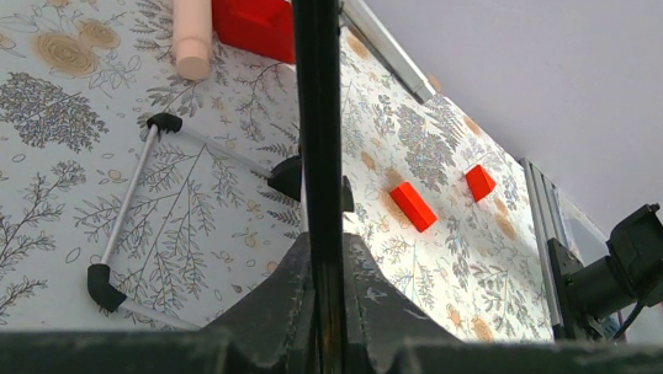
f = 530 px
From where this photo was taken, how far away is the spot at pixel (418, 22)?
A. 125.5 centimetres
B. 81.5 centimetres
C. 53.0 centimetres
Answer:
B
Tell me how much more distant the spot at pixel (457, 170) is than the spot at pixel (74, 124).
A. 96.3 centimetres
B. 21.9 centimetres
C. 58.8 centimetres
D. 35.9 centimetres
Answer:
D
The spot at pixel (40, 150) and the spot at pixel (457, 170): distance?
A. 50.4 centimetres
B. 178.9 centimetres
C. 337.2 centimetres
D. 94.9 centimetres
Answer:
A
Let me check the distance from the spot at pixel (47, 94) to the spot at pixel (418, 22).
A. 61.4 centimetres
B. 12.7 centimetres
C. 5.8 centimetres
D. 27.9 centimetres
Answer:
A
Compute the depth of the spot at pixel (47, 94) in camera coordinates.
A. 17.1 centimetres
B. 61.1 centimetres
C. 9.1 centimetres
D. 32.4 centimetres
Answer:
D
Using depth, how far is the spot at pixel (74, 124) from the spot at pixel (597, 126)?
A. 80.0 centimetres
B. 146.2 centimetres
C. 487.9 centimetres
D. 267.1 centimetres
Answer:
A
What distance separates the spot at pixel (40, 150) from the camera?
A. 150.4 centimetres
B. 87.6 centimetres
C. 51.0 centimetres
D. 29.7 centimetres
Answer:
D
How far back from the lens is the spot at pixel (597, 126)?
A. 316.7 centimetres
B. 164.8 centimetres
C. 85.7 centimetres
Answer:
C
